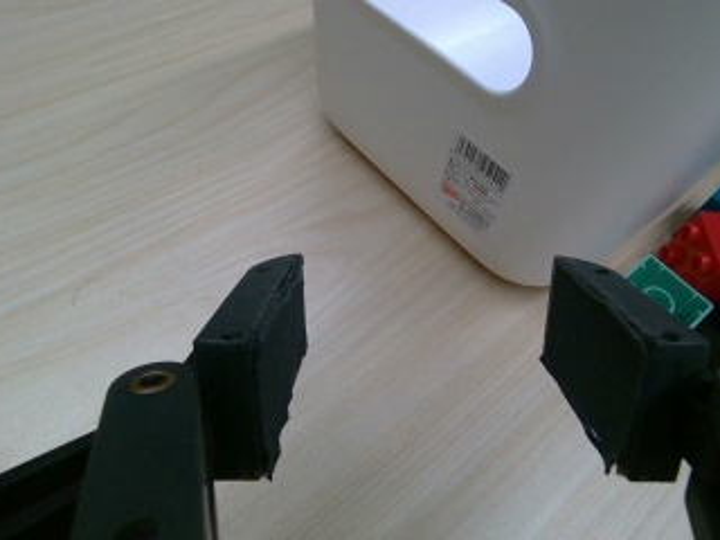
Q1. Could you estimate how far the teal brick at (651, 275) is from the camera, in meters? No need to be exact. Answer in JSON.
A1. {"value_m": 0.21}

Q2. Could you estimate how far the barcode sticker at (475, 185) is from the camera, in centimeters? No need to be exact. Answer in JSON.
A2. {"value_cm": 18}

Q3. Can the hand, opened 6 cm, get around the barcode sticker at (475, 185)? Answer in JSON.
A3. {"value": true}

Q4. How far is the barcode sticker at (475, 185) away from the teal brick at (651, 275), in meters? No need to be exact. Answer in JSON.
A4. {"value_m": 0.09}

